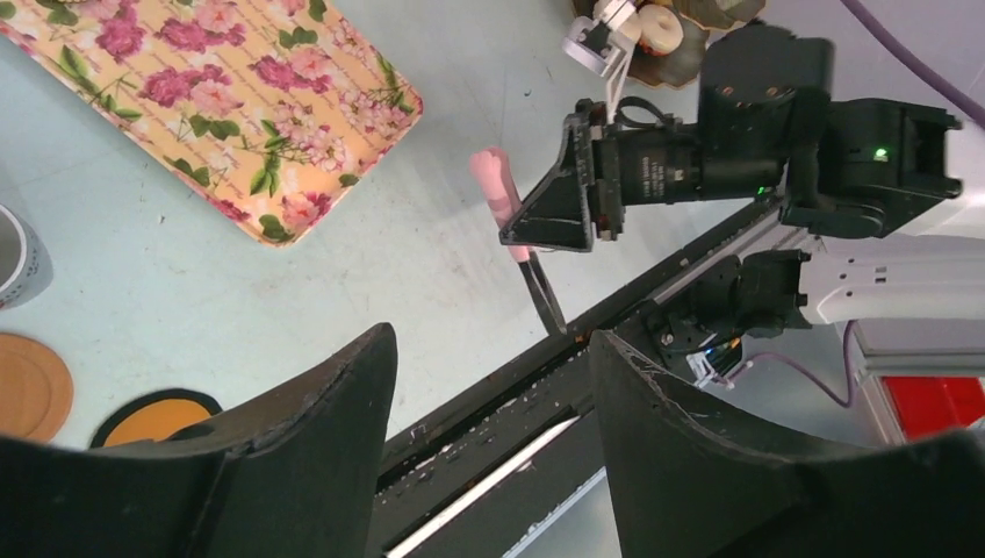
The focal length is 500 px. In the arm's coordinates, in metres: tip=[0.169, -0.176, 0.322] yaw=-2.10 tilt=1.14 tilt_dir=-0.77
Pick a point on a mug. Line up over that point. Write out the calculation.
Mug: at (26, 262)
Where the gripper would land: (324, 365)
Error right in the picture ~ -0.179 m
Error up in the picture ~ 0.054 m
Picture right, in the arm's axes = (cos(yaw), sin(yaw)) = (cos(-2.10), sin(-2.10)) = (-0.505, -0.863)
Picture up, in the arm's axes = (-sin(yaw), cos(yaw)) = (0.863, -0.505)
Move = error right * picture right + error up * picture up = -0.179 * (-0.505, -0.863) + 0.054 * (0.863, -0.505) = (0.137, 0.127) m
Goal = tip + move = (0.169, -0.176) + (0.137, 0.127) = (0.306, -0.049) m
Distance to move = sqrt(0.137**2 + 0.127**2) = 0.187 m
Lined up before the move (within 0.02 m)? 0.187 >= 0.02, so no
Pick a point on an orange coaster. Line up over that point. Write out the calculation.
Orange coaster: at (35, 378)
Where the gripper would land: (324, 365)
Error right in the picture ~ -0.189 m
Error up in the picture ~ -0.010 m
Picture right, in the arm's axes = (cos(yaw), sin(yaw)) = (cos(-2.10), sin(-2.10)) = (-0.505, -0.863)
Picture up, in the arm's axes = (-sin(yaw), cos(yaw)) = (0.863, -0.505)
Move = error right * picture right + error up * picture up = -0.189 * (-0.505, -0.863) + (-0.010) * (0.863, -0.505) = (0.087, 0.168) m
Goal = tip + move = (0.169, -0.176) + (0.087, 0.168) = (0.256, -0.008) m
Distance to move = sqrt(0.087**2 + 0.168**2) = 0.189 m
Lined up before the move (within 0.02 m)? 0.189 >= 0.02, so no
